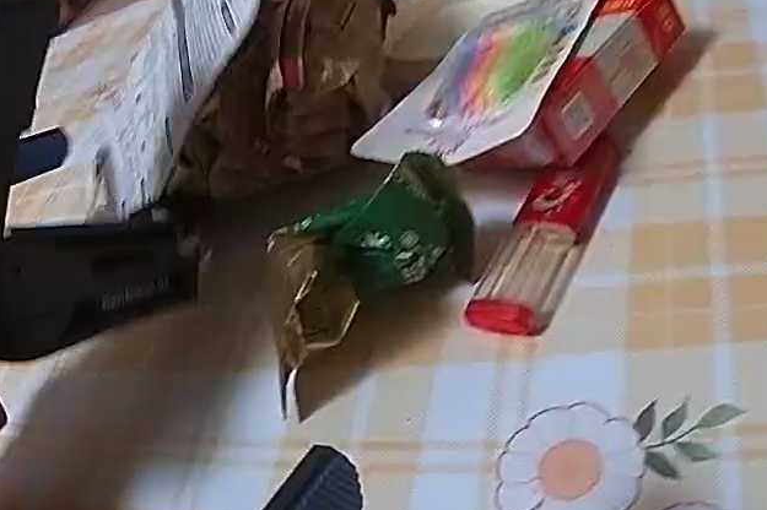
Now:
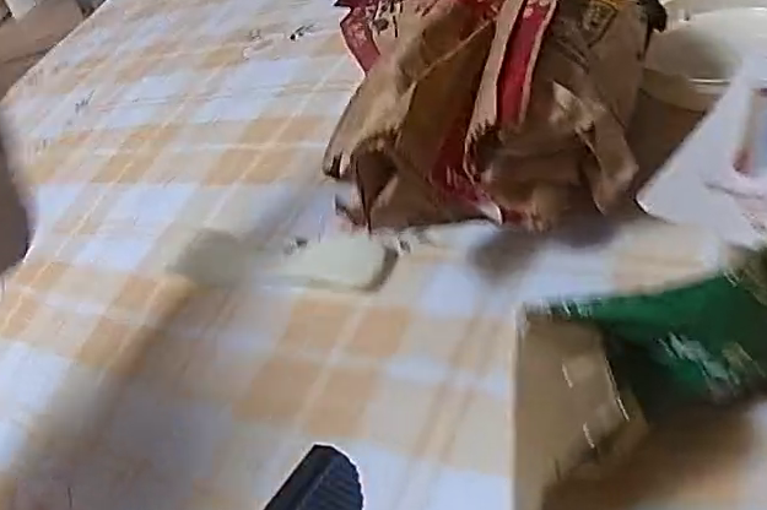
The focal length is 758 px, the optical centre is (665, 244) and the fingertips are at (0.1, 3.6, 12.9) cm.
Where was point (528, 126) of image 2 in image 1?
[307, 90]
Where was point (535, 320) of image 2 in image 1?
[279, 240]
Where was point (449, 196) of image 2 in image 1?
[261, 157]
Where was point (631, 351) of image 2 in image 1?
[350, 253]
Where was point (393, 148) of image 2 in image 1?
[215, 128]
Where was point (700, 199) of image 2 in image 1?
[399, 141]
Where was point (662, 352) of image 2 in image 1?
[363, 248]
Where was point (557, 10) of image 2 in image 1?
[311, 10]
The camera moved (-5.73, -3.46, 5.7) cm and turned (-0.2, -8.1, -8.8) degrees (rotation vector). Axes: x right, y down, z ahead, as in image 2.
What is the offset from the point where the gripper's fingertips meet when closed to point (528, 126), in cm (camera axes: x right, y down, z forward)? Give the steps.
Match in image 1: (307, 90)
Lens distortion: too large to triangulate
Depth by eye ≈ 19.4 cm
Right of the camera = (x − centre x) × depth ÷ focal length = (528 − 665) × 19.4 ÷ 758 = -3.5 cm
Down from the camera = (y − centre y) × depth ÷ focal length = (126 − 244) × 19.4 ÷ 758 = -3.0 cm
Offset = (right, down, depth) − fingertips = (-3.5, -3.0, 19.4) − (0.1, 3.6, 12.9) = (-3.6, -6.6, 6.5) cm
Is that point where the fingertips would close? no
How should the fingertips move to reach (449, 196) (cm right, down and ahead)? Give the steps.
Match in image 1: (261, 157)
Lens distortion: too large to triangulate
Depth by eye ≈ 20.5 cm
Right of the camera ≈ -6.0 cm
Down from the camera ≈ -1.3 cm
Offset = (right, down, depth) − fingertips = (-6.0, -1.3, 20.5) − (0.1, 3.6, 12.9) = (-6.1, -4.9, 7.6) cm
Is that point where the fingertips would close? no
